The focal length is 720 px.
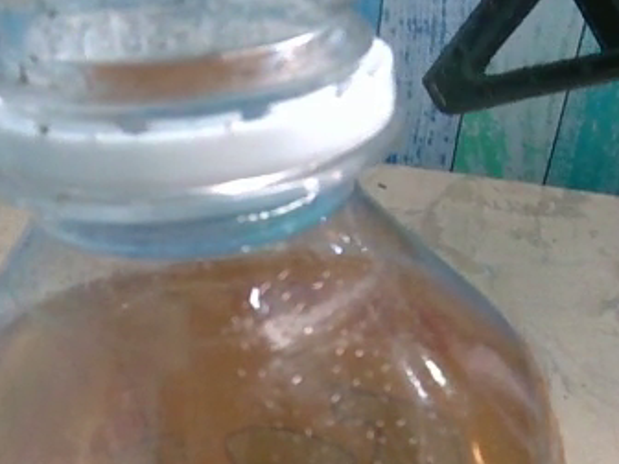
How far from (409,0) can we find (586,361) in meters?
0.371

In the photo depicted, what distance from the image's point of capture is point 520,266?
1.507 ft

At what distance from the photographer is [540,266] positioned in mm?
462

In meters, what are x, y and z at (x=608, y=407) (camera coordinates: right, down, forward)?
(0.132, 0.079, 0.329)

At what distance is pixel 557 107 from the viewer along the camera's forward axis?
641 mm

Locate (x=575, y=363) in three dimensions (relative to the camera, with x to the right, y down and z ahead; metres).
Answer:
(0.129, 0.065, 0.361)

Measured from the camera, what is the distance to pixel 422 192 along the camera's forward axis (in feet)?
1.867

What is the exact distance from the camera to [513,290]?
42.9 centimetres

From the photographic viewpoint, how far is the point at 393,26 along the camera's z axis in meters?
0.639

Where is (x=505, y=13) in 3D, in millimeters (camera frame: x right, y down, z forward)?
(60, -67, 235)

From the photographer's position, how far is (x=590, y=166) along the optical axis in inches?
25.79

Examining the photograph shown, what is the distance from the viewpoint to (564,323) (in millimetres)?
397

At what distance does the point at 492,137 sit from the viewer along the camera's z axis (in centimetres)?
66.0
